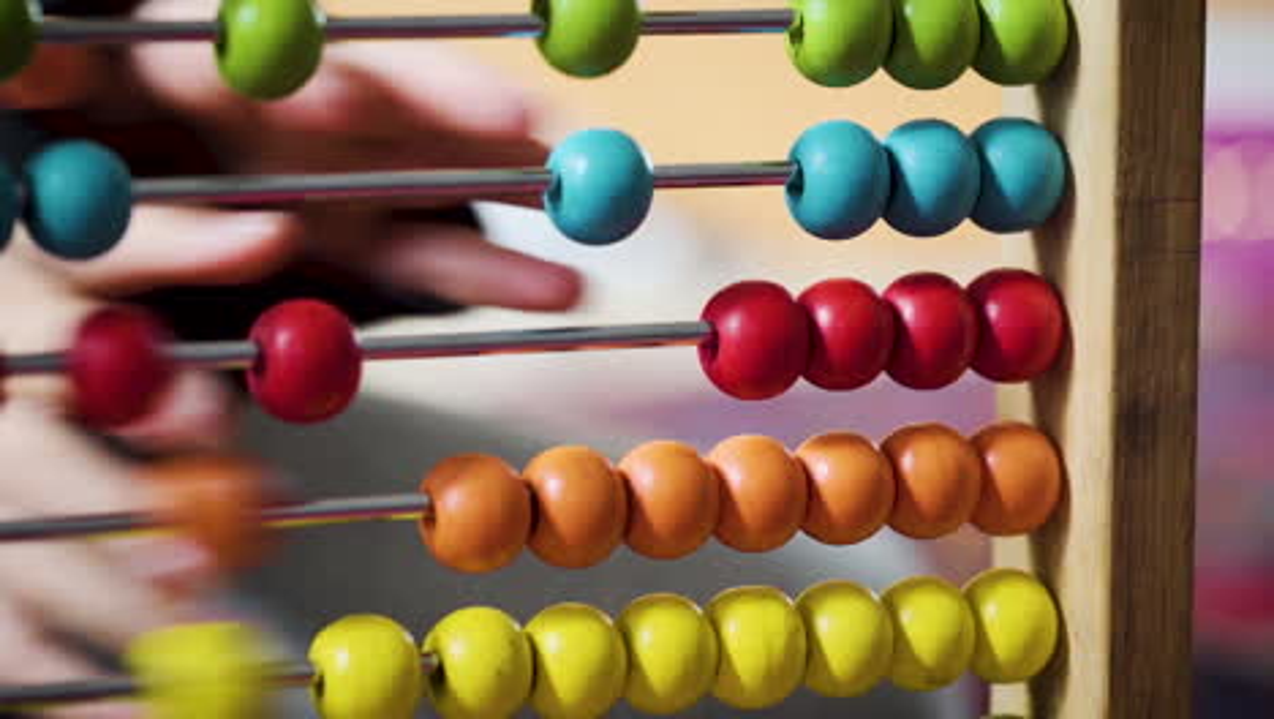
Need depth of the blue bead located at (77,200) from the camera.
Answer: 38.2 centimetres or so.
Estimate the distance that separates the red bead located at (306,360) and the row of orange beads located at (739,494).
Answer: Best guess: 6.9 centimetres.
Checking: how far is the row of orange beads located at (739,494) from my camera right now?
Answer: Roughly 42.5 centimetres.
